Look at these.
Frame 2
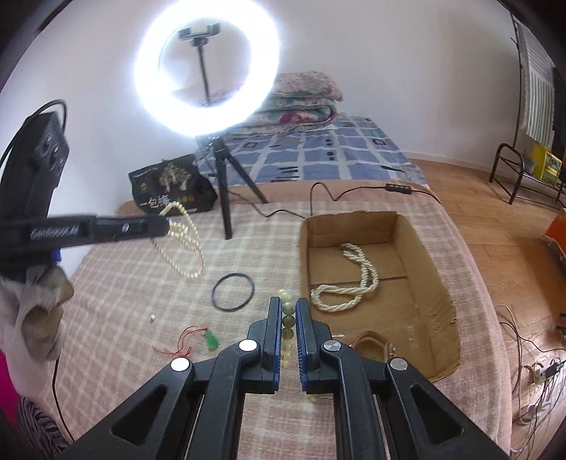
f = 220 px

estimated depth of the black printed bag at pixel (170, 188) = 0.48 meters
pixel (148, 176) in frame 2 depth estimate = 0.47 meters
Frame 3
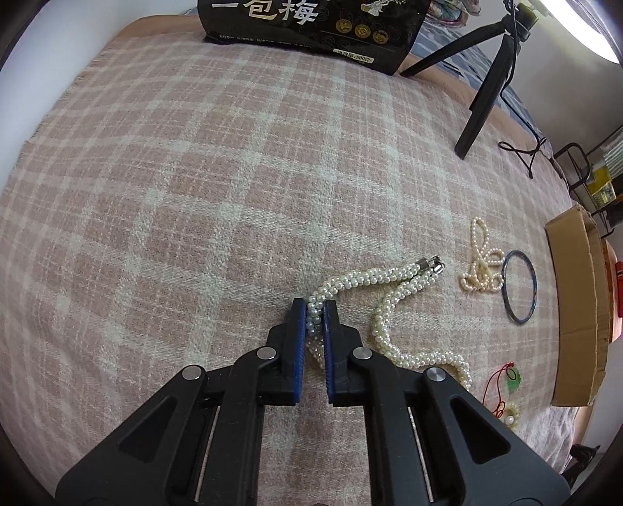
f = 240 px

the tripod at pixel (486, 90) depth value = 0.15 meters
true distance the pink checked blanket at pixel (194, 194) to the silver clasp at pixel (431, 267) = 0.15 meters
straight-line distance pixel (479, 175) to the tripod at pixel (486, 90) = 0.09 meters
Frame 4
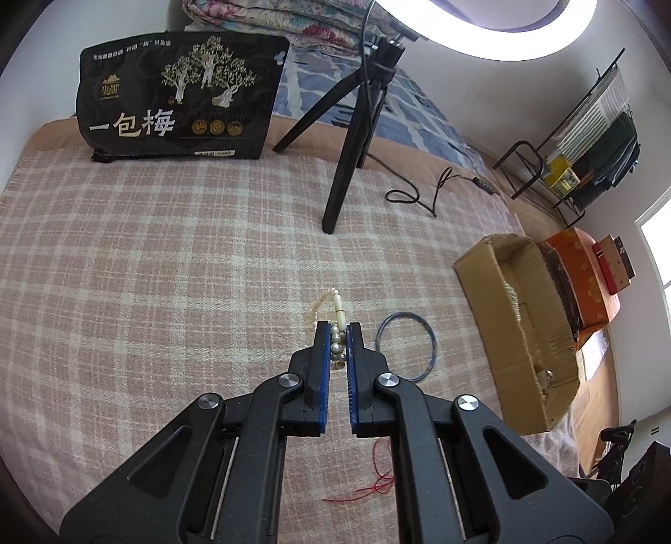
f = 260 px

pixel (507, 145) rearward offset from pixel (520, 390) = 1.47 meters
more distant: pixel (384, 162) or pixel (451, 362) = Pixel (384, 162)
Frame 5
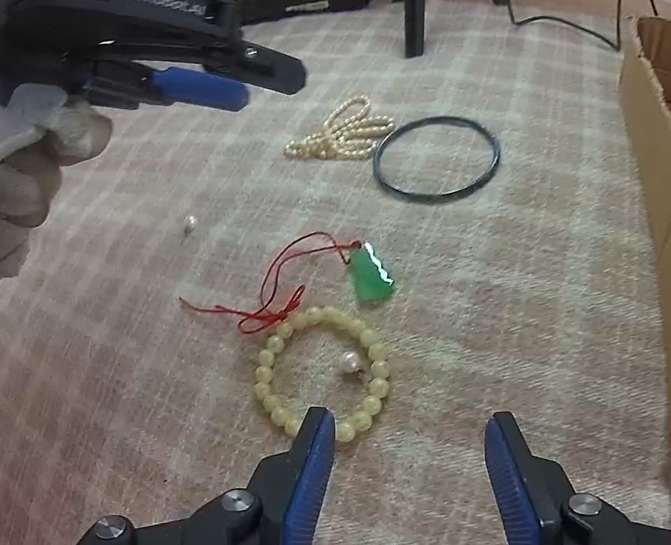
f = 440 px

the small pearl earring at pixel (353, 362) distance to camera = 0.17 meters
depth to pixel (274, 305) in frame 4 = 0.21 meters
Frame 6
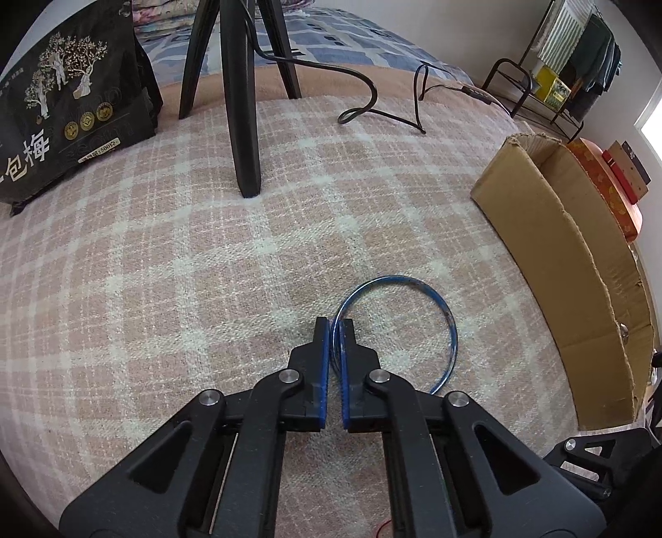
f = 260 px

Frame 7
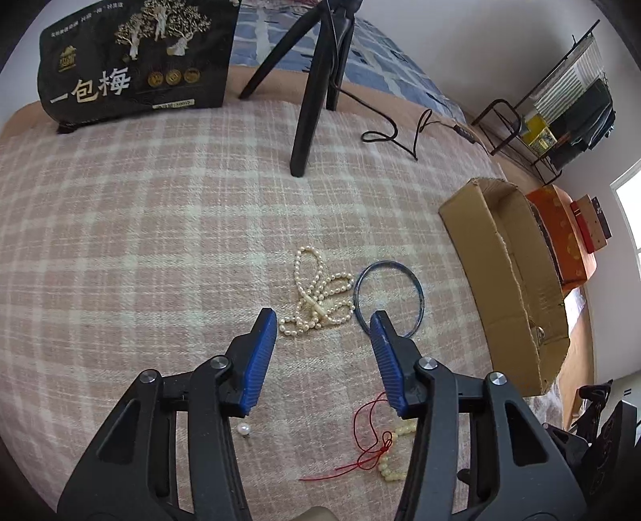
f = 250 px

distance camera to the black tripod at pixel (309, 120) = 0.20 meters
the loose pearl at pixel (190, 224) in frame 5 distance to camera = 0.26 meters
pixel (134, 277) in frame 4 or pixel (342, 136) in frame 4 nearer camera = Pixel (134, 277) in frame 4
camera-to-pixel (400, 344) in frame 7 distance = 0.09 meters
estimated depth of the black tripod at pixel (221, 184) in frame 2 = 0.40 meters
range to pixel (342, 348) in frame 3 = 0.09 meters
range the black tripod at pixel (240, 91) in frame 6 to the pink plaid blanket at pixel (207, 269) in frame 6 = 0.10 meters
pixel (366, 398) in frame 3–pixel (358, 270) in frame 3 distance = 0.07 meters
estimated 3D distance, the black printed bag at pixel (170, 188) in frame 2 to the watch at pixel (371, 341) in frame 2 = 0.54 meters
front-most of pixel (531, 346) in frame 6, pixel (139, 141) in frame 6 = Pixel (531, 346) in frame 6
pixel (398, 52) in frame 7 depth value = 0.67 meters
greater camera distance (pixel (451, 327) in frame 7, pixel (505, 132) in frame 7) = Pixel (505, 132) in frame 7
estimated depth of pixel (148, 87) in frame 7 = 0.16 meters
